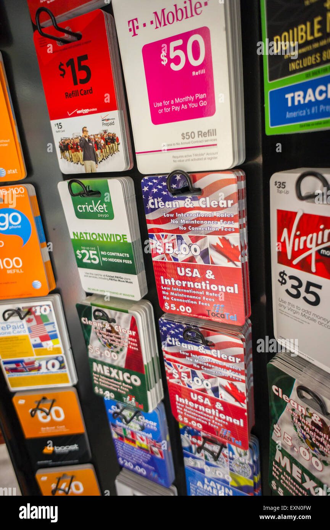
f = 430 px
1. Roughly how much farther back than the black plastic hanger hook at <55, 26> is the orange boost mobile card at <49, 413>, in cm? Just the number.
12.2
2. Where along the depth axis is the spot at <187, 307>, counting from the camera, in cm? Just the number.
27.2
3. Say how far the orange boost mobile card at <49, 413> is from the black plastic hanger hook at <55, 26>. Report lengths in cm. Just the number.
29.4
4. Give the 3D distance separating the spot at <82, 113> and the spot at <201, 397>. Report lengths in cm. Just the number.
20.1
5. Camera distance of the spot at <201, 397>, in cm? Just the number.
28.8
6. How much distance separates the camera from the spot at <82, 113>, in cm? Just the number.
26.8
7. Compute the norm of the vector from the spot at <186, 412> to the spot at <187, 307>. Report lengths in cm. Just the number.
8.3
